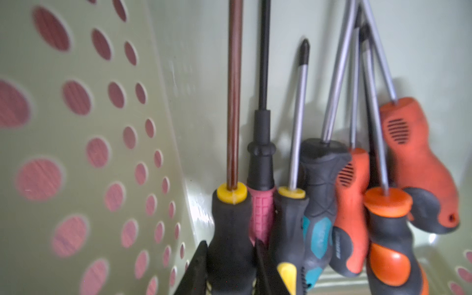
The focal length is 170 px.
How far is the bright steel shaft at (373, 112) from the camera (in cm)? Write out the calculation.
Real size ≈ 8.1 cm
Opposite edges: (364, 40), (385, 195)
Size in the image = √((385 - 364)² + (195 - 40)²) = 156 px
Distance from the camera = focal length · real size / size in the image = 170 · 8.1 / 156 = 8.8 cm
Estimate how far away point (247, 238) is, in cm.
7.8
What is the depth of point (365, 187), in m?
0.100
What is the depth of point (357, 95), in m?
0.096
